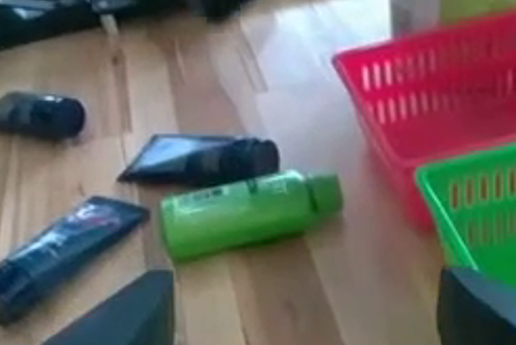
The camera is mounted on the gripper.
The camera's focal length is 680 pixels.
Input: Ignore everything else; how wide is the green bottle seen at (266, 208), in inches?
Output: 1.3 inches
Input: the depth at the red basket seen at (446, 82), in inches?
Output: 16.2 inches
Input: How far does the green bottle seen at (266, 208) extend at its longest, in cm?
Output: 9.5 centimeters
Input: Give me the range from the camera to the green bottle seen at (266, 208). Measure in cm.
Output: 35.5 centimeters
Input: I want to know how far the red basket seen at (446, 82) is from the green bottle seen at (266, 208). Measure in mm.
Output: 143 millimeters
